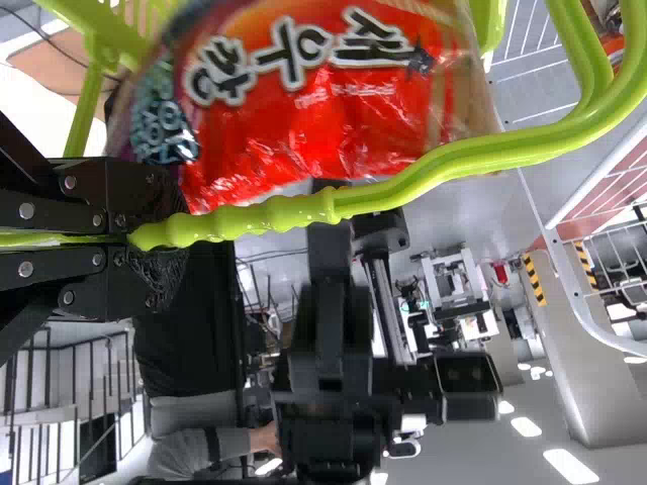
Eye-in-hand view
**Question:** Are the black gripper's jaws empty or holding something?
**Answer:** They are holding a lime-green handle.

**Question:** Is pixel (x=319, y=93) nearer the camera than the handle seen at (x=283, y=215) is? Yes or no?
**Answer:** No

**Question:** Which has the larger distance to the camera, pixel (x=241, y=70) or pixel (x=282, y=214)?
**Answer:** pixel (x=241, y=70)

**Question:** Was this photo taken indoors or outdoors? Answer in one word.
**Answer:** Indoors

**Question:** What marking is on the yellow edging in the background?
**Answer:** It has black and yellow diagonal warning stripes.

**Question:** For pixel (x=186, y=113) and pixel (x=476, y=148), how much farther from the camera is the first (cm)? Just the number.
**Answer:** 6.6

